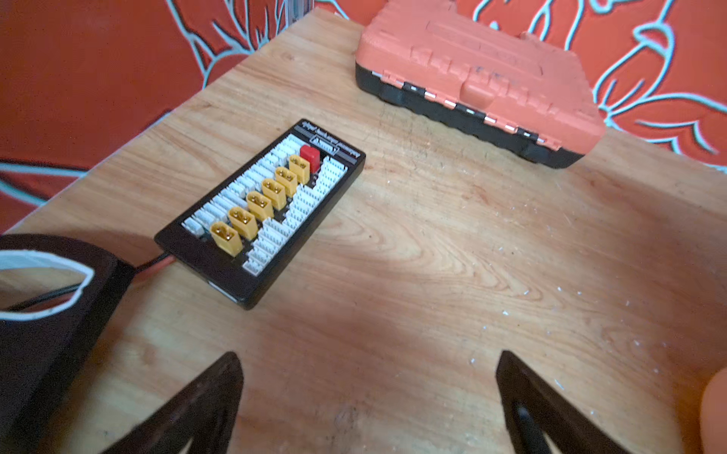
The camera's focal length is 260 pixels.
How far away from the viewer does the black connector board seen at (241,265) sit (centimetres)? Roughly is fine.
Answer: 15 cm
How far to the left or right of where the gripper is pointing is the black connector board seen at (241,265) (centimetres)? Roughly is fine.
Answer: 8 cm left
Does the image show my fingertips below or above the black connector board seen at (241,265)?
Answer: below
